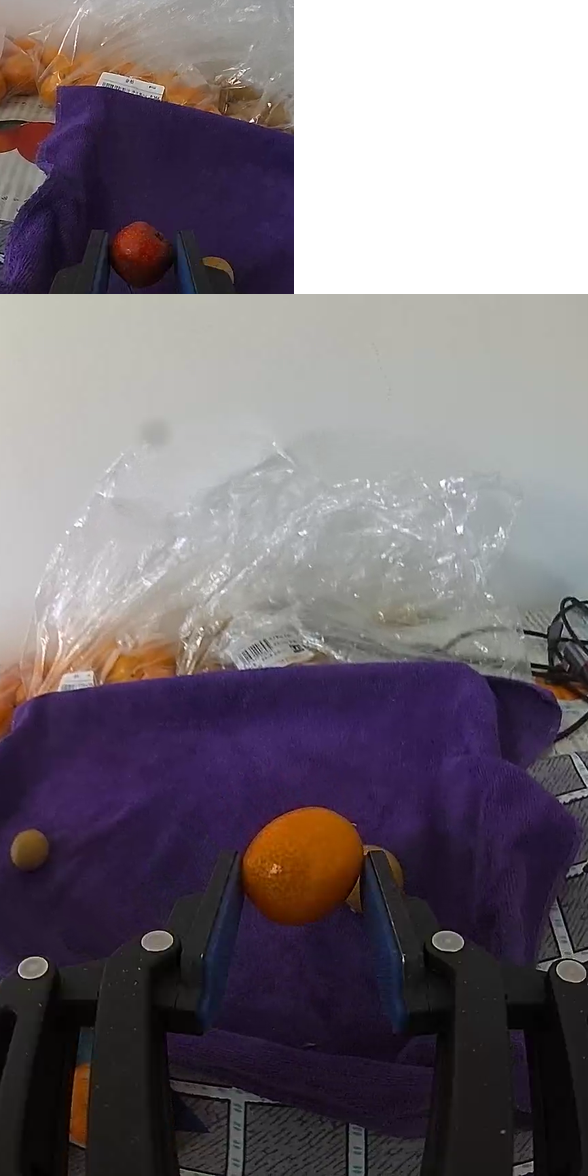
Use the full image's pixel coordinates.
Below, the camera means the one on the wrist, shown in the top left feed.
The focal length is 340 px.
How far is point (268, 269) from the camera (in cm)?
18.6
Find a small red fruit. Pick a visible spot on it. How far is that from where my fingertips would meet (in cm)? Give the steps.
Where the fingertips would meet: at (140, 242), depth ~ 13.1 cm
Small red fruit: at (141, 254), depth ~ 10.7 cm
Forward = object depth - fingertip depth = 10.7 - 13.1 = -2.4 cm
Right of the fingertips ~ 0.0 cm
Down from the fingertips ~ -0.2 cm
Total distance = sqrt(forward**2 + right**2 + down**2) = sqrt((-2.4)**2 + 0.0**2 + (-0.2)**2) = 2.4 cm
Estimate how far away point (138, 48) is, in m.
0.299
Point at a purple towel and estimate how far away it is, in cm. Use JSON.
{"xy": [257, 191], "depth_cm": 24.5}
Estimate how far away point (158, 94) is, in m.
0.274
